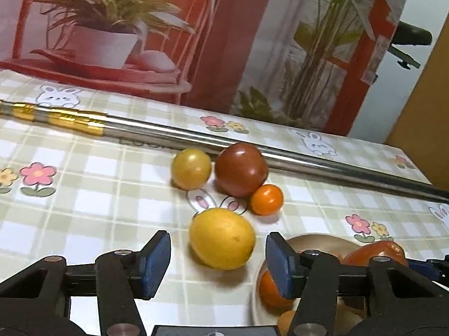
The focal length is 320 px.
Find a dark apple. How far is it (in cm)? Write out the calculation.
Location: (241, 168)
Edges: (220, 192), (258, 149)
Span in the image = sqrt((258 - 220)^2 + (192 - 149)^2) = 57 px
Physical span: about 6.2 cm
Distance = focal length * physical span / span in the image = 320 * 6.2 / 57 = 34.8 cm
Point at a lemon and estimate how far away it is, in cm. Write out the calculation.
Location: (222, 238)
Edges: (189, 226), (252, 252)
Span in the image = sqrt((252 - 189)^2 + (252 - 226)^2) = 68 px
Physical span: about 5.7 cm
Distance = focal length * physical span / span in the image = 320 * 5.7 / 68 = 26.8 cm
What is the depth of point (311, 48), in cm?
68.5
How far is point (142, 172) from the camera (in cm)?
34.8
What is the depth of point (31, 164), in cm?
29.9
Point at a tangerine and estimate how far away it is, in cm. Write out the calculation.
Location: (267, 199)
Edges: (249, 203), (283, 197)
Span in the image = sqrt((283 - 249)^2 + (203 - 197)^2) = 35 px
Physical span: about 3.8 cm
Distance = focal length * physical span / span in the image = 320 * 3.8 / 35 = 34.7 cm
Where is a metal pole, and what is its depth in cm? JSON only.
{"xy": [179, 135], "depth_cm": 39.1}
